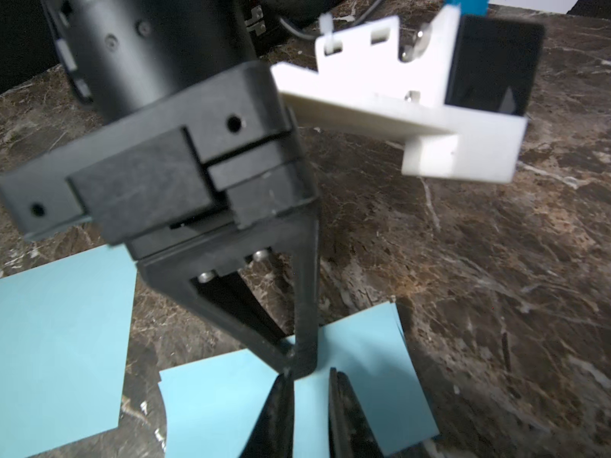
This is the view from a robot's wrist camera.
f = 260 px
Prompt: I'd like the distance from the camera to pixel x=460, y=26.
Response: 0.080 m.

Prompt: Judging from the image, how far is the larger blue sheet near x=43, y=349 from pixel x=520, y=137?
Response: 0.265 m.

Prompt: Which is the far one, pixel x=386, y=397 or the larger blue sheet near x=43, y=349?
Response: The larger blue sheet near x=43, y=349.

